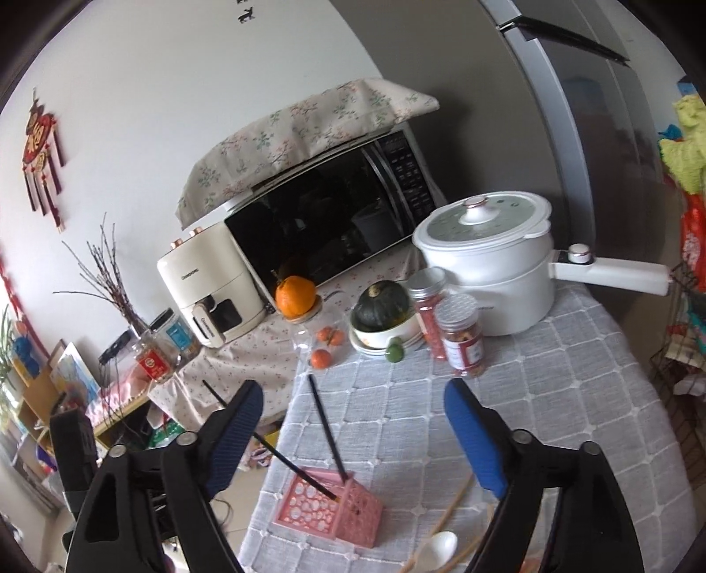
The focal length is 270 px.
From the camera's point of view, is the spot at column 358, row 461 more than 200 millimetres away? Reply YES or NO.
YES
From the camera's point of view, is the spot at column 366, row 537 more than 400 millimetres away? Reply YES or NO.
NO
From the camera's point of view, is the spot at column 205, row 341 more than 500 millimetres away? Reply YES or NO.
YES
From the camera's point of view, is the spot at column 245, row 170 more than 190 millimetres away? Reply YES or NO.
YES
